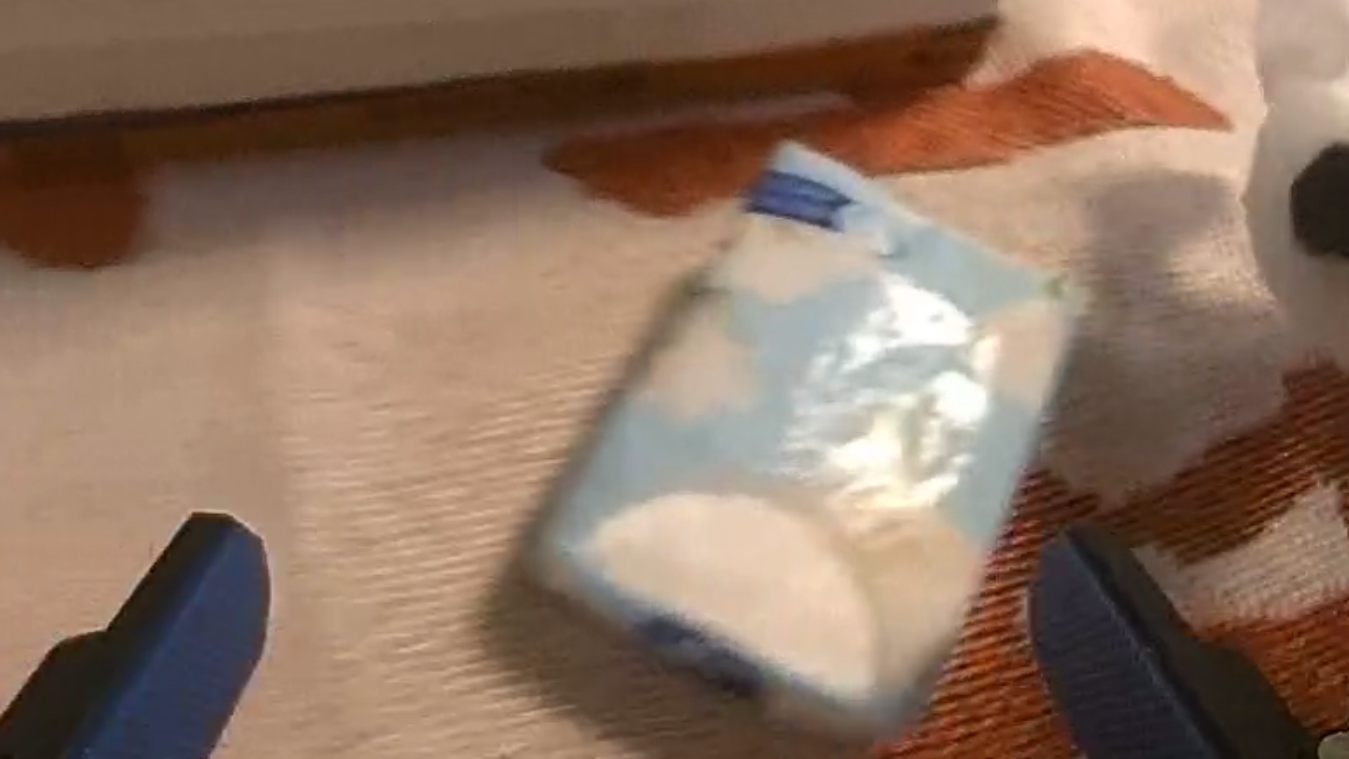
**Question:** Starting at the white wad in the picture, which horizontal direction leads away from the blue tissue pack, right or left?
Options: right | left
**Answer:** right

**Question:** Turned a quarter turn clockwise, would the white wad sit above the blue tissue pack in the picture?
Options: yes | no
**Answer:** no

